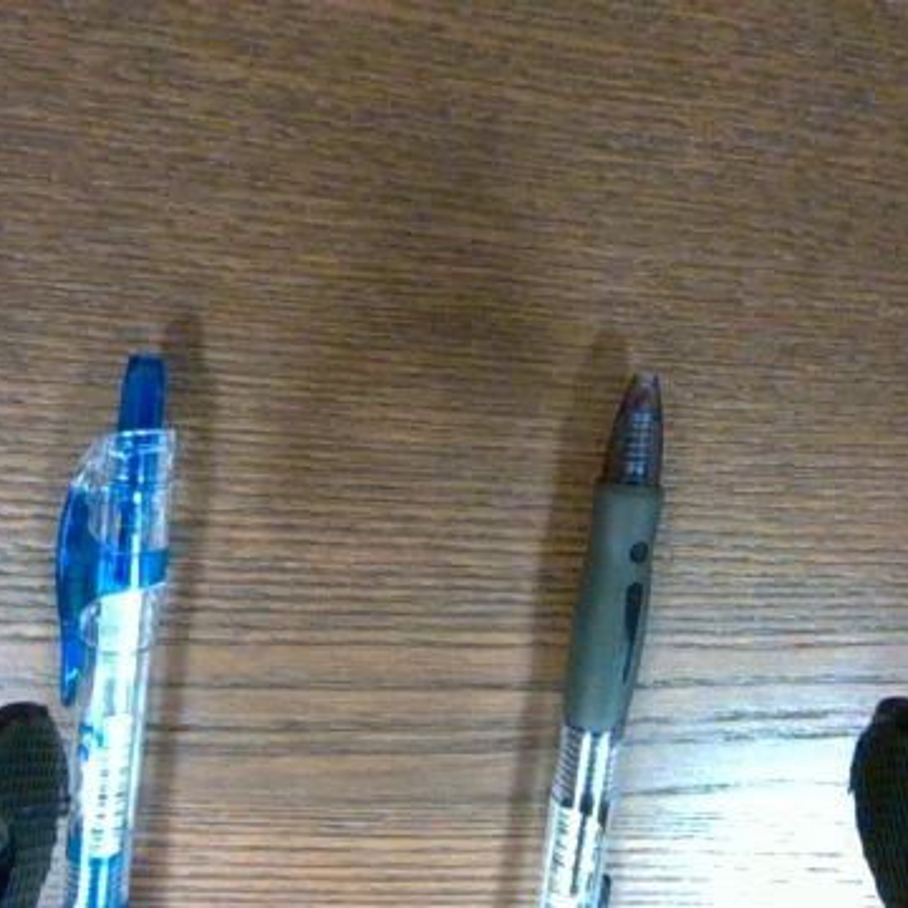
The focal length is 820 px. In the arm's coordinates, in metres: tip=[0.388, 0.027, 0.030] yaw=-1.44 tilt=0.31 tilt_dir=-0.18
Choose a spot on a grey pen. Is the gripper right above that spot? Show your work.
Grey pen: at (614, 593)
Going straight down, the gripper lands at: (444, 622)
Offset right in the picture: about 0.025 m
Offset up in the picture: about 0.008 m
Picture right, in the arm's axes = (cos(yaw), sin(yaw)) = (cos(-1.44), sin(-1.44)) = (0.130, -0.991)
Picture up, in the arm's axes = (-sin(yaw), cos(yaw)) = (0.991, 0.130)
Move = offset right * picture right + offset up * picture up = 0.025 * (0.130, -0.991) + 0.008 * (0.991, 0.130) = (0.011, -0.024) m
Goal = tip + move = (0.388, 0.027) + (0.011, -0.024) = (0.399, 0.003) m
Distance to move = sqrt(0.011^2 + (-0.024)^2) = 0.026 m
Lined up (within 0.02 m)? 0.026 >= 0.02, so no
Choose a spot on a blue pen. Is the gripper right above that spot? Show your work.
Blue pen: at (114, 513)
Going straight down, the gripper lands at: (444, 622)
Offset right in the picture: about -0.048 m
Offset up in the picture: about 0.020 m
Picture right, in the arm's axes = (cos(yaw), sin(yaw)) = (cos(-1.44), sin(-1.44)) = (0.130, -0.991)
Picture up, in the arm's axes = (-sin(yaw), cos(yaw)) = (0.991, 0.130)
Move = offset right * picture right + offset up * picture up = -0.048 * (0.130, -0.991) + 0.020 * (0.991, 0.130) = (0.014, 0.050) m
Goal = tip + move = (0.388, 0.027) + (0.014, 0.050) = (0.402, 0.077) m
Distance to move = sqrt(0.014^2 + 0.050^2) = 0.052 m
Lined up (within 0.02 m)? 0.052 >= 0.02, so no
